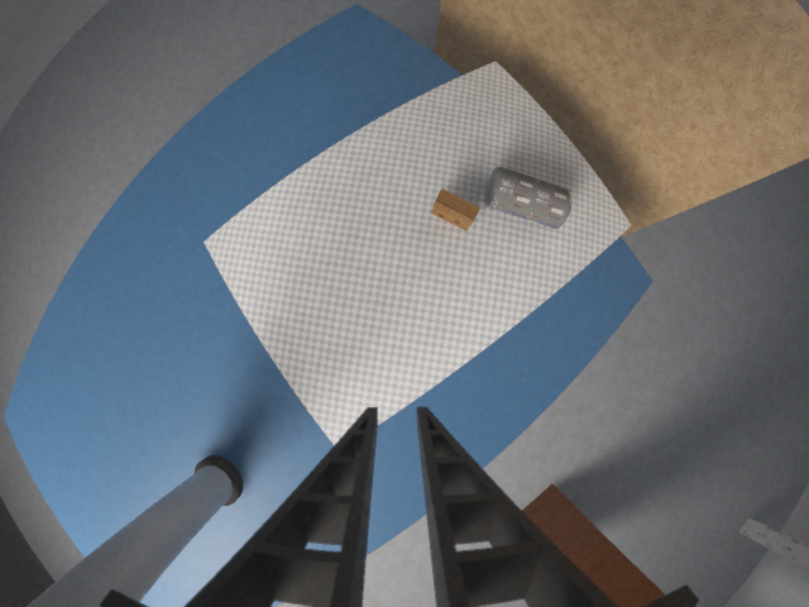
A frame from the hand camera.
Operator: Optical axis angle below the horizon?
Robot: 86°
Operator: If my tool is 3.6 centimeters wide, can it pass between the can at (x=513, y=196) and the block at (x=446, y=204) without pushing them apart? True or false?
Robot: false
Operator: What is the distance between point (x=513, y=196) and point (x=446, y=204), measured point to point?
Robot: 9.7 centimeters
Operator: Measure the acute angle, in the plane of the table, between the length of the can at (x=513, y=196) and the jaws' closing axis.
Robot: 14°
